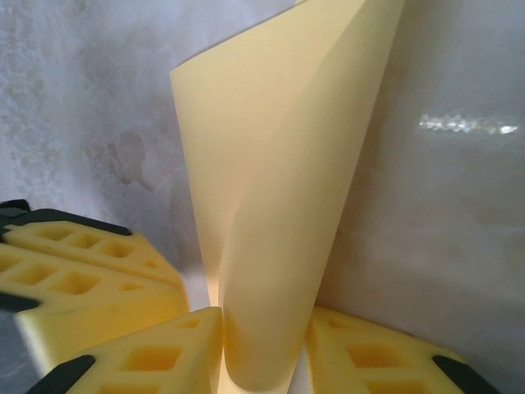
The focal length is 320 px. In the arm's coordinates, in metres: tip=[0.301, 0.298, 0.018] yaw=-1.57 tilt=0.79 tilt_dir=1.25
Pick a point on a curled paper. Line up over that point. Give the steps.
Curled paper: pixel (274, 104)
Going straight down, the gripper lands at: (264, 322)
Offset right in the picture ≈ 0.003 m
Offset up in the picture ≈ 0.060 m
Picture right, in the arm's axes = (cos(yaw), sin(yaw)) = (cos(-1.57), sin(-1.57)) = (0.001, -1.000)
Picture up, in the arm's axes = (-sin(yaw), cos(yaw)) = (1.000, 0.001)
Move = offset right × picture right + offset up × picture up = 0.003 × (0.001, -1.000) + 0.060 × (1.000, 0.001) = (0.060, -0.003) m
New position = tip + move = (0.301, 0.298) + (0.060, -0.003) = (0.361, 0.295) m
Distance to move = √(0.060² + (-0.003)²) = 0.060 m
Lined up already (within 0.02 m)? 0.060 ≥ 0.02, so no
